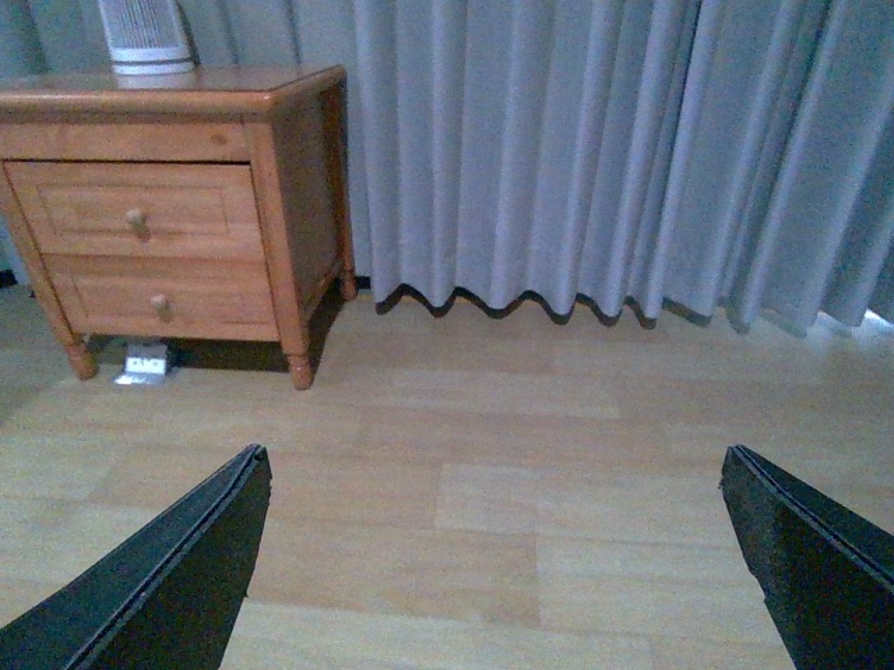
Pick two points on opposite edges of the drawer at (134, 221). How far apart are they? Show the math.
Physical span ≈ 14.3 cm
Edges: (134, 255), (135, 163)
Span in the image = √((135 − 134)² + (255 − 163)²) = 92 px
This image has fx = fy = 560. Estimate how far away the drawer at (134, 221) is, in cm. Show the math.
Depth = focal length × physical span ÷ span in the image = 560 × 14.3 ÷ 92 = 87.0 cm
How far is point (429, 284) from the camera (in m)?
1.181
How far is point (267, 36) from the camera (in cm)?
96.6
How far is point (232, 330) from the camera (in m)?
0.914
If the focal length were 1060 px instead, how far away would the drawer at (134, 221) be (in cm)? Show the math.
Depth = focal length × physical span ÷ span in the image = 1060 × 14.3 ÷ 92 = 164.8 cm
